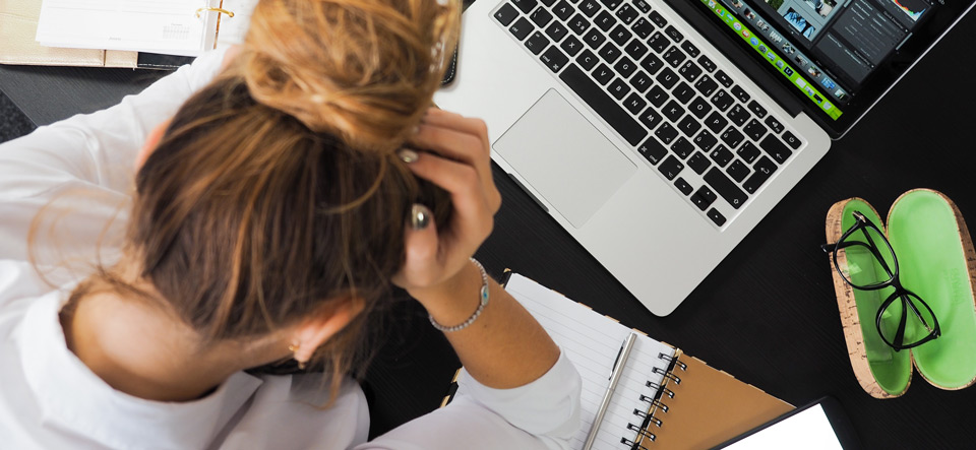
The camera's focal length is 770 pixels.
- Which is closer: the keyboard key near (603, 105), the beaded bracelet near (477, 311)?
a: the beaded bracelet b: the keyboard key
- a
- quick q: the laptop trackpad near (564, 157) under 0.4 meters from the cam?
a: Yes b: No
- b
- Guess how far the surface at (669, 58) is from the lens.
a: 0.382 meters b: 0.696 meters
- b
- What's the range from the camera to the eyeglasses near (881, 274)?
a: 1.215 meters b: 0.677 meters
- b
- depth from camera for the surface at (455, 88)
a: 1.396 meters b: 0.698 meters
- b
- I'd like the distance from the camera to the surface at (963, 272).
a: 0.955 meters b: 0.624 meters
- b
